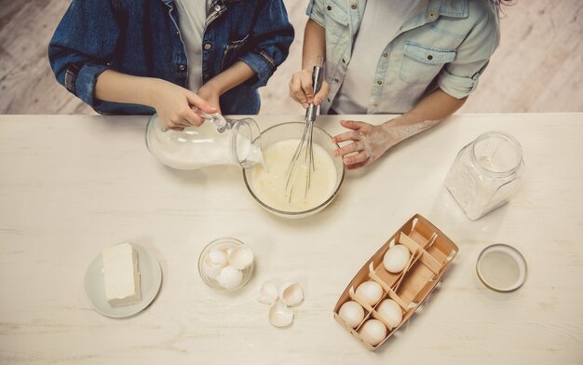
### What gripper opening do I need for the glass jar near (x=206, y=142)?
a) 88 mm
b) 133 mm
a

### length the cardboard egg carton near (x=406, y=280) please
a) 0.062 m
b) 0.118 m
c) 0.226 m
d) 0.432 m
c

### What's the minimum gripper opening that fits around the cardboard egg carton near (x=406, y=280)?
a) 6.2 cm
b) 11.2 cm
b

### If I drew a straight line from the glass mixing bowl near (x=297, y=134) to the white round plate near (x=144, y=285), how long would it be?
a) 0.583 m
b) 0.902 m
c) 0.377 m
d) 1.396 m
c

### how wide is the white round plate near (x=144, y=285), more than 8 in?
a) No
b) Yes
a

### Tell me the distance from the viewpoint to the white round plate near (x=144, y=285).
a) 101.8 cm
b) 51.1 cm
a

